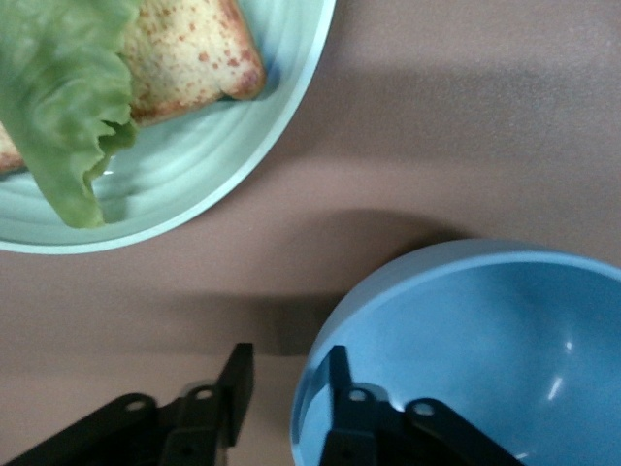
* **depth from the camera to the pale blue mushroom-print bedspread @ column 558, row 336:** Not in the image.
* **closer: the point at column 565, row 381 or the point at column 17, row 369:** The point at column 565, row 381.
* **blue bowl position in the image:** column 466, row 340
